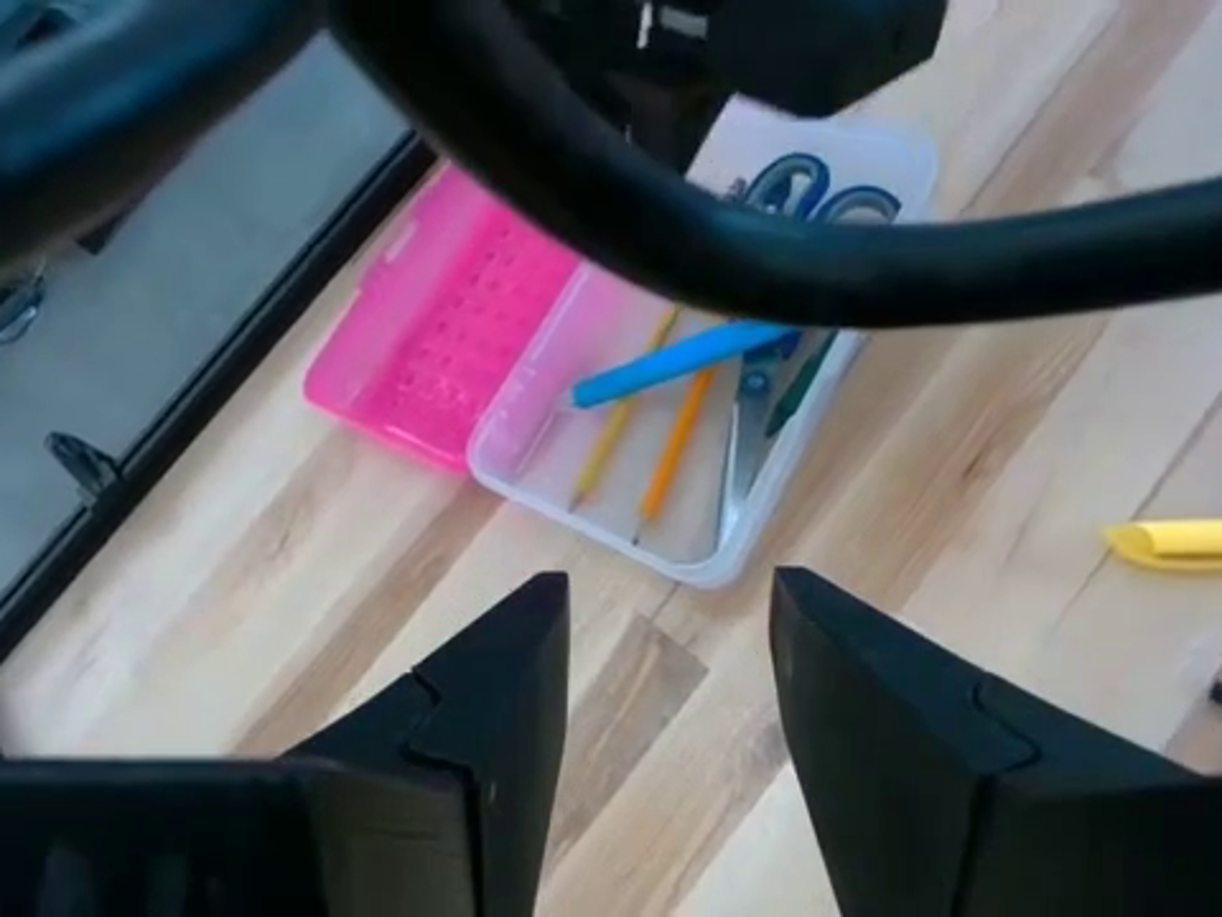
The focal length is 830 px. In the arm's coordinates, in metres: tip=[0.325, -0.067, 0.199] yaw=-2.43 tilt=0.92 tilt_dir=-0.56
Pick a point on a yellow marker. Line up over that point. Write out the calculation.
Yellow marker: at (1200, 546)
Going straight down, the gripper lands at: (858, 801)
Offset right in the picture ≈ 0.119 m
Offset up in the picture ≈ 0.069 m
Picture right, in the arm's axes = (cos(yaw), sin(yaw)) = (cos(-2.43), sin(-2.43)) = (-0.757, -0.653)
Picture up, in the arm's axes = (-sin(yaw), cos(yaw)) = (0.653, -0.757)
Move = offset right × picture right + offset up × picture up = 0.119 × (-0.757, -0.653) + 0.069 × (0.653, -0.757) = (-0.045, -0.130) m
New position = tip + move = (0.325, -0.067) + (-0.045, -0.130) = (0.280, -0.197) m
Distance to move = √((-0.045)² + (-0.130)²) = 0.138 m
Lined up before the move (within 0.02 m)? 0.138 ≥ 0.02, so no
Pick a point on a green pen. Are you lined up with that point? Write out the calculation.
Green pen: at (800, 385)
Going straight down, the gripper lands at: (858, 801)
Offset right in the picture ≈ 0.002 m
Offset up in the picture ≈ 0.165 m
Picture right, in the arm's axes = (cos(yaw), sin(yaw)) = (cos(-2.43), sin(-2.43)) = (-0.757, -0.653)
Picture up, in the arm's axes = (-sin(yaw), cos(yaw)) = (0.653, -0.757)
Move = offset right × picture right + offset up × picture up = 0.002 × (-0.757, -0.653) + 0.165 × (0.653, -0.757) = (0.106, -0.126) m
New position = tip + move = (0.325, -0.067) + (0.106, -0.126) = (0.431, -0.193) m
Distance to move = √(0.106² + (-0.126)²) = 0.165 m
Lined up (within 0.02 m)? 0.165 ≥ 0.02, so no
